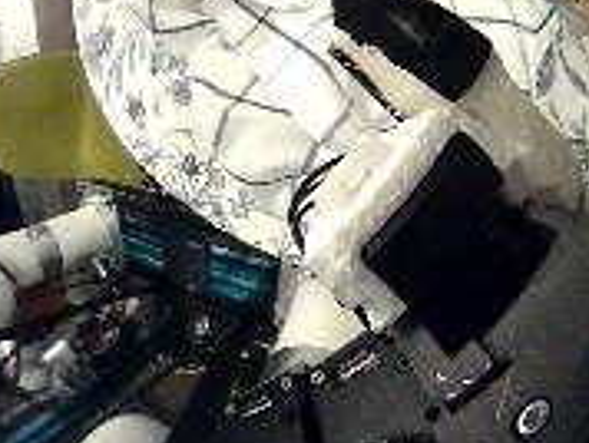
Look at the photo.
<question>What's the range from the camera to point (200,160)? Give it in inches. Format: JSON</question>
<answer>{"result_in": 10.0}</answer>
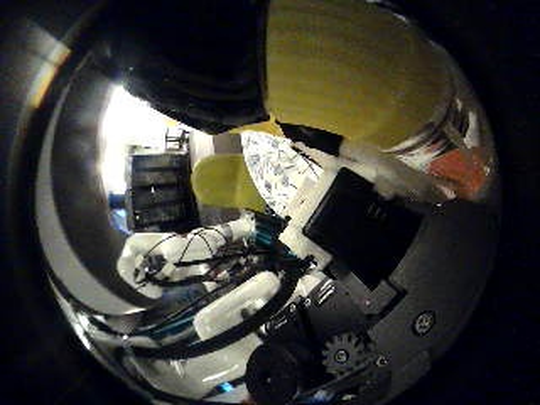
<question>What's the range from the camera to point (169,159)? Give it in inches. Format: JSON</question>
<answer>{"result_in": 114.9}</answer>
